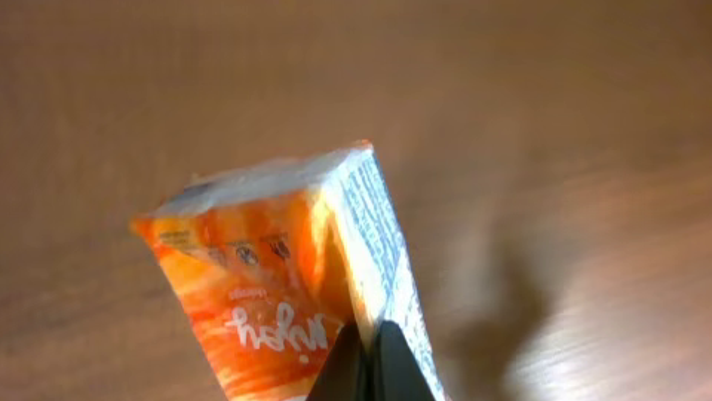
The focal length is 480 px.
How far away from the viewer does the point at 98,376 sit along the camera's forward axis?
11.68 inches

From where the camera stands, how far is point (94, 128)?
30.4cm

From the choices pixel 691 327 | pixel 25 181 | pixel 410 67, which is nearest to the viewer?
pixel 25 181

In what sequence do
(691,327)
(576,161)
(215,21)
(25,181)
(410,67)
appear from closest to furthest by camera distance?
1. (25,181)
2. (215,21)
3. (410,67)
4. (576,161)
5. (691,327)

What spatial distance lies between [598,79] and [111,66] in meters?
0.430

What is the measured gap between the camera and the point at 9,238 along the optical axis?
0.285m

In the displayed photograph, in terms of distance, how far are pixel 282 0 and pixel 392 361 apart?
1.089 ft

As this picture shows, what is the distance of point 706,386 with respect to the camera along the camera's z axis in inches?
19.29

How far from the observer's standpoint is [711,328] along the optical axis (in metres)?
0.500

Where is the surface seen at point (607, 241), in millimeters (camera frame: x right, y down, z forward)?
(242, 39, 454)

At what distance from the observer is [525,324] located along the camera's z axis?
41.2cm

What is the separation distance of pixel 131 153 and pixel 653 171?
485 millimetres

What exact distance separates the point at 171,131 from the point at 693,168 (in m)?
0.528

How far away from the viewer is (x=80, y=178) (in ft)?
0.983

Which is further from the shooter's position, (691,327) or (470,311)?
(691,327)

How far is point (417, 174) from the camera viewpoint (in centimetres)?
38.4

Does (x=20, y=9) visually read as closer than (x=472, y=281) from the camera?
Yes

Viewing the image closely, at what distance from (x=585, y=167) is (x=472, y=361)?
8.38 inches

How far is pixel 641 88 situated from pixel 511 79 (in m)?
0.174

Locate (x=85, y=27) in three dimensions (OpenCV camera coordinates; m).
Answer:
(-0.172, -0.110, 0.306)

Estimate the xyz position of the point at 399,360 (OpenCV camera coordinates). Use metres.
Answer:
(0.007, 0.026, 0.079)

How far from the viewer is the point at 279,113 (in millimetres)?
347
